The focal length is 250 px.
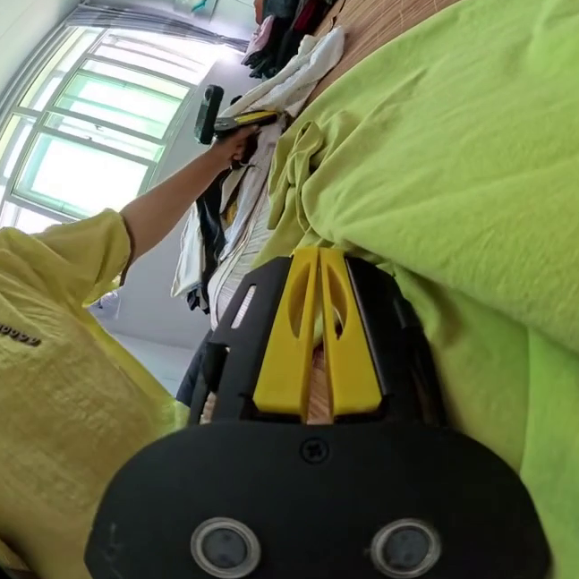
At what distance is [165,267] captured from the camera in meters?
1.95

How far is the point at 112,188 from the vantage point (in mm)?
1812

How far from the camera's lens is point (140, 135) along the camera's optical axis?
1821mm

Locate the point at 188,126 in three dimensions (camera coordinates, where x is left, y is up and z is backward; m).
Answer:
(0.996, 1.478, -1.926)

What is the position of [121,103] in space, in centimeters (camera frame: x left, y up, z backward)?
(174.9, 174.4, -171.6)

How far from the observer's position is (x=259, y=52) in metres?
1.04

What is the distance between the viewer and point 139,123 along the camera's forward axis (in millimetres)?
1818

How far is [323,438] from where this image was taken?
0.05 meters

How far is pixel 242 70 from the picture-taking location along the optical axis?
1.97 m

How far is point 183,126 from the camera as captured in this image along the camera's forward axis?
191.2cm

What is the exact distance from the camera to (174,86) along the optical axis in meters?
1.87
